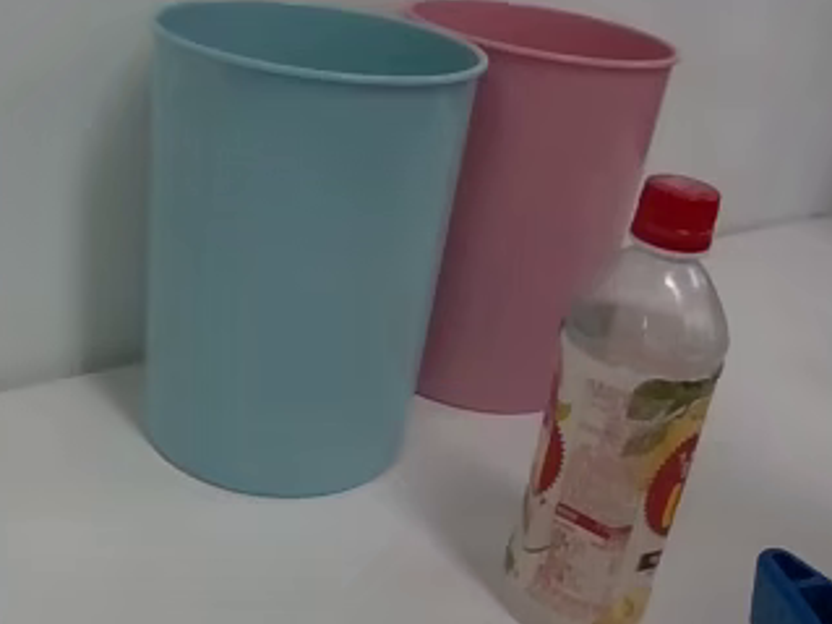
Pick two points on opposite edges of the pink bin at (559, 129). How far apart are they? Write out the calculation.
Real size ~ 24.4 cm
Edge pixels: (542, 9), (542, 405)
Size in pixels = 405 - 9 = 396 px
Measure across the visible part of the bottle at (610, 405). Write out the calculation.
Real size ~ 5.6 cm
Edge pixels: (554, 388), (696, 432)
Size in pixels = sqrt((696 - 554)**2 + (432 - 388)**2) = 149 px
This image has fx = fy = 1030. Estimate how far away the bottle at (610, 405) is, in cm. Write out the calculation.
Depth = focal length * real size / size in pixels = 1030 * 5.6 / 149 = 38.7 cm
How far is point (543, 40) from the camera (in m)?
0.641
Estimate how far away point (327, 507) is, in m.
0.494
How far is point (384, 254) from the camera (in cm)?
45.6
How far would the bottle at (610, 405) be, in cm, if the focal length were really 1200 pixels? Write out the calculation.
Depth = focal length * real size / size in pixels = 1200 * 5.6 / 149 = 45.1 cm
